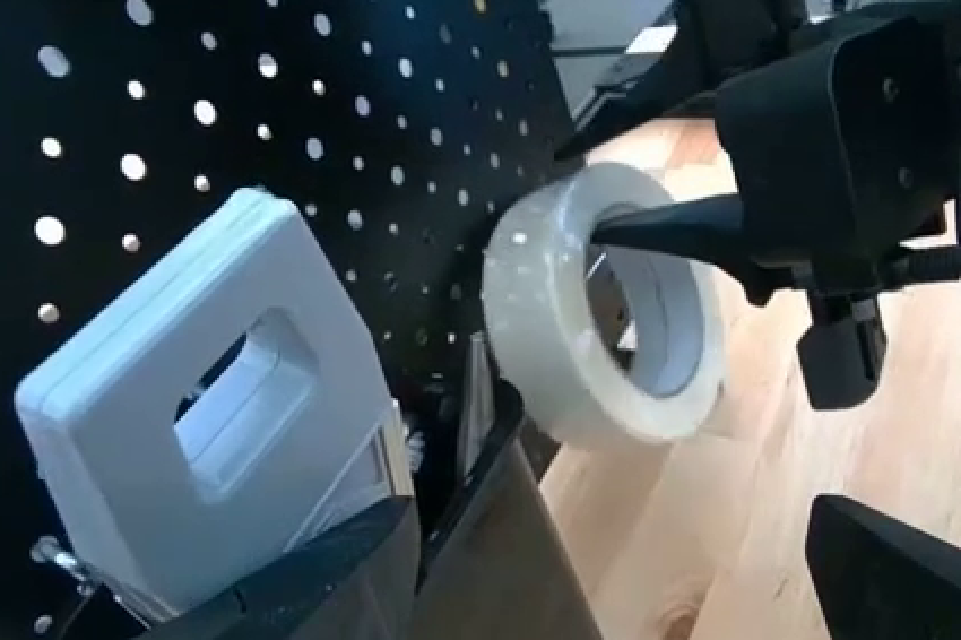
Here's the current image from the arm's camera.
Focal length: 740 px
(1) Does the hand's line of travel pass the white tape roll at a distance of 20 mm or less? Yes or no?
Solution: no
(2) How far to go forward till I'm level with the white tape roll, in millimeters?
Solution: Approx. 148 mm.
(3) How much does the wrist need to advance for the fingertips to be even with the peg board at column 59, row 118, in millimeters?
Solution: About 74 mm along the axis.
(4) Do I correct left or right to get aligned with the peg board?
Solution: It's left for the peg board.
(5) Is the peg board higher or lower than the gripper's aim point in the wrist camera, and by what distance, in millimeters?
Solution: 60 mm up relative to the gripper axis.
